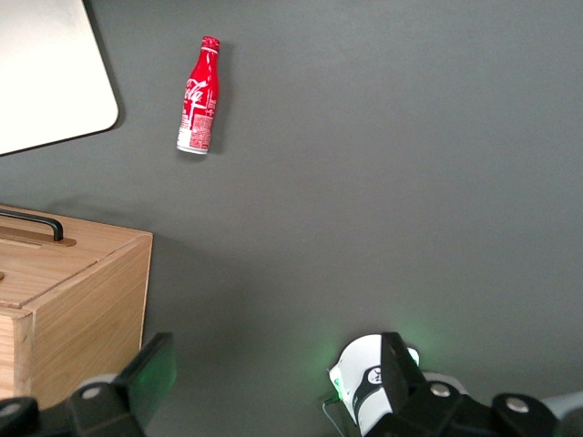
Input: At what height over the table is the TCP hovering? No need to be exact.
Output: roughly 20 inches
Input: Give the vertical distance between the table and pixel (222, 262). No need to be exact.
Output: roughly 0 inches
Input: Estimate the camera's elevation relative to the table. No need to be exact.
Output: roughly 25 inches
